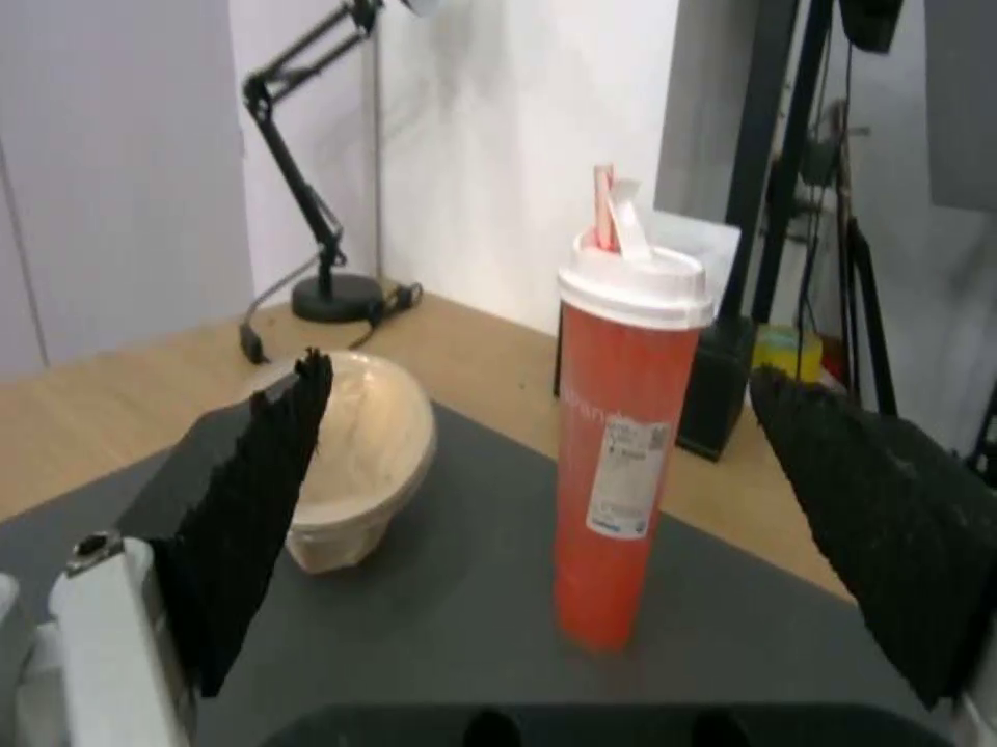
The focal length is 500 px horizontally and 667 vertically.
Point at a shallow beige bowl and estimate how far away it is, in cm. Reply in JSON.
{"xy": [375, 449], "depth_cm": 44.6}
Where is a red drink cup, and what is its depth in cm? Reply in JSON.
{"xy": [635, 314], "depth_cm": 25.9}
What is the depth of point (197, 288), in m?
1.13
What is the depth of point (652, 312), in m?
0.26
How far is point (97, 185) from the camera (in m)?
0.95
